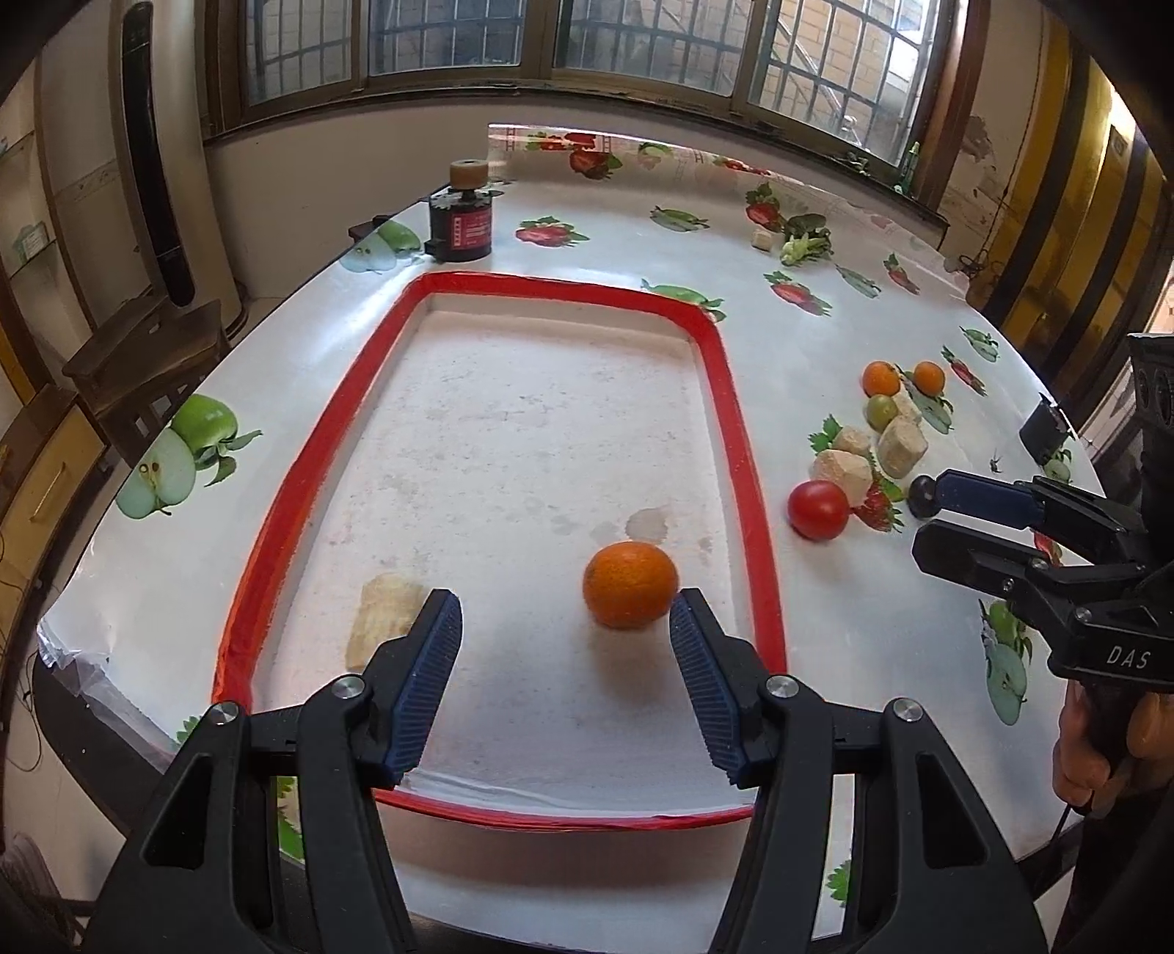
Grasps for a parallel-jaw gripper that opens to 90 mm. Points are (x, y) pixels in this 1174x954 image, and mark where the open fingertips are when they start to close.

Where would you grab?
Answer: [[564, 855], [569, 784]]

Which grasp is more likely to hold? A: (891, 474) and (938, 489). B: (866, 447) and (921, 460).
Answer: B

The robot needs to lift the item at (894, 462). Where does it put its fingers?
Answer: [[858, 446], [927, 460]]

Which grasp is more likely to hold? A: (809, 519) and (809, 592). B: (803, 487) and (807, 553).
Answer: B

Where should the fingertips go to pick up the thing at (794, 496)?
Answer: [[773, 503], [847, 535]]

